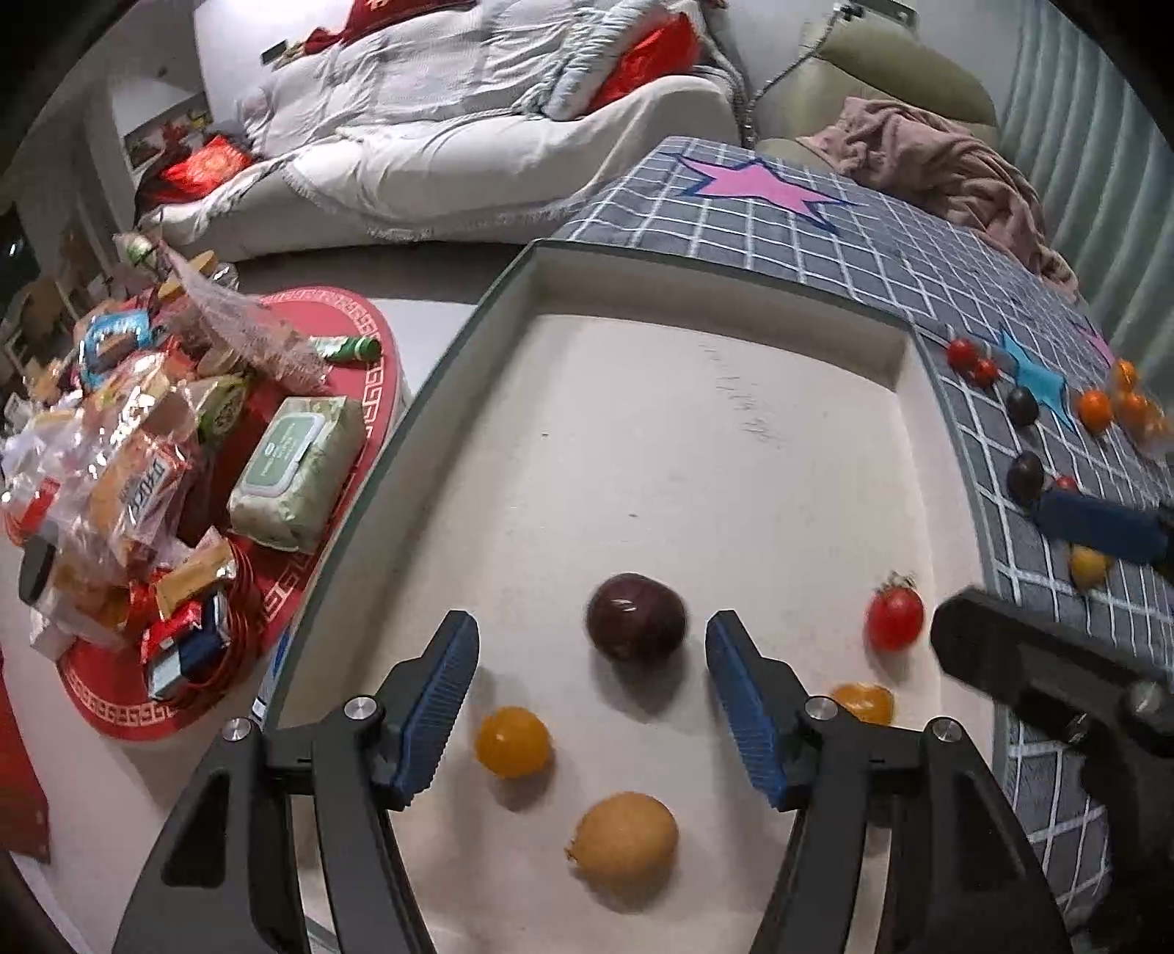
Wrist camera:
> How far off is the tray at pixel 734,441 from the dark plum at pixel 635,618?
about 9 cm
> Would the dark plum at pixel 635,618 make it through a 4 cm-wide passage?
yes
> Tell me the distance from the viewpoint to the yellow fruit at pixel 626,841.
about 8 cm
> Looking at this photo, what's the depth of the tray at pixel 734,441?
about 17 cm
